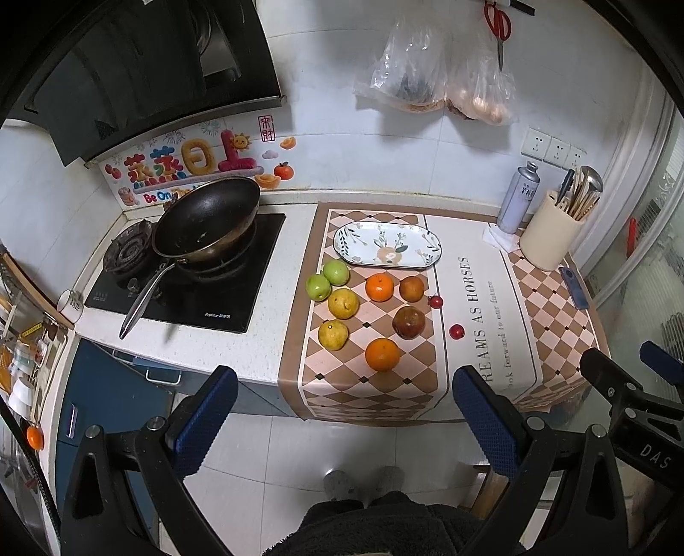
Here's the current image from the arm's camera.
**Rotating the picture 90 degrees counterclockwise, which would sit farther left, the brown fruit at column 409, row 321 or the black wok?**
The black wok.

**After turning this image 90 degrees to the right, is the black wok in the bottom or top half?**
Top.

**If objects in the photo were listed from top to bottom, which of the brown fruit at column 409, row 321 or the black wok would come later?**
The brown fruit.

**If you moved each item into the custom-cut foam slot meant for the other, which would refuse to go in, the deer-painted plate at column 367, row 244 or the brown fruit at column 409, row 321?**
The deer-painted plate.

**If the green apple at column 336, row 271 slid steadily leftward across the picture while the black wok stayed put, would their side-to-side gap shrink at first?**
Yes.

